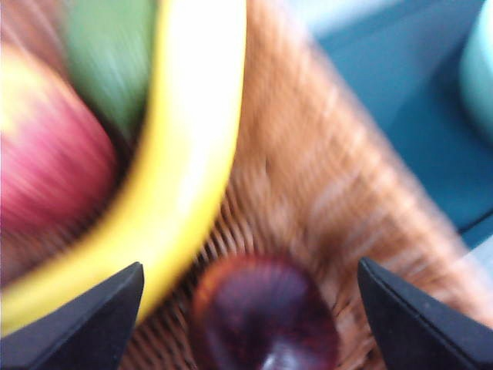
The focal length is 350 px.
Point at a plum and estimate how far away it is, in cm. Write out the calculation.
Position in the image: (266, 316)
Edges: (192, 311), (330, 311)
Apparent span = 330 - 192 = 138 px
Actual span ≈ 5.4 cm
Depth = focal length · actual span / apparent span = 350 · 5.4 / 138 = 13.7 cm
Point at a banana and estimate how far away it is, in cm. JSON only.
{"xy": [182, 154], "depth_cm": 15.2}
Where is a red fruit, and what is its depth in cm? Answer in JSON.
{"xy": [50, 163], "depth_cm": 14.3}
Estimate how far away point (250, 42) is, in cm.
18.2
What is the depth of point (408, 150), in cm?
21.9
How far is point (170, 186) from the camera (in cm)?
15.3
